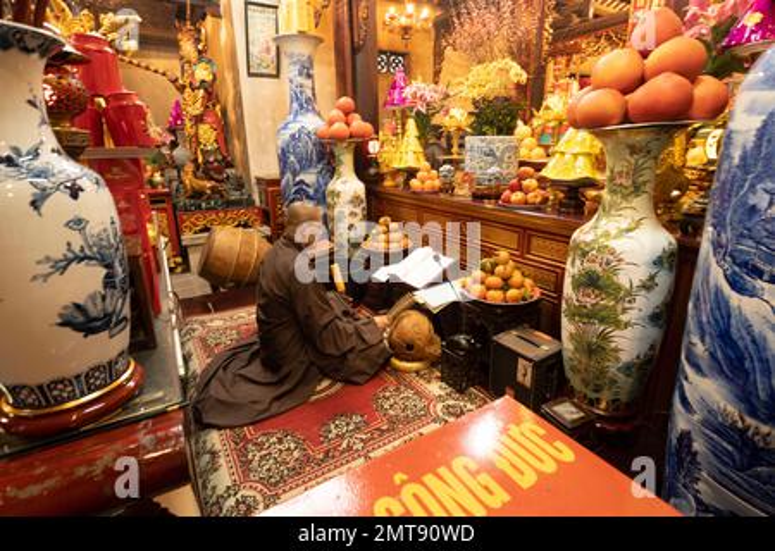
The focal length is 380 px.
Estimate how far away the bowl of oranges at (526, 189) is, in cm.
249.9
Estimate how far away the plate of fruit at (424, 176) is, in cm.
341.5
